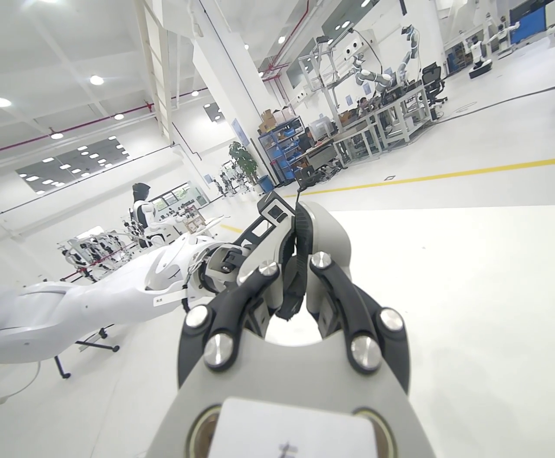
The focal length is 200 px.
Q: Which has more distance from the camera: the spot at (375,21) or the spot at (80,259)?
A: spot at (375,21)
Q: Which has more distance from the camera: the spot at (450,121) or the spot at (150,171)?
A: spot at (150,171)
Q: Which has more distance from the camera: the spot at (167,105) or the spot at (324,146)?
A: spot at (167,105)
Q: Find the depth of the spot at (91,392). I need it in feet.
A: 5.3
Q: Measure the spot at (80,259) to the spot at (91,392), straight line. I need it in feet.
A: 14.7
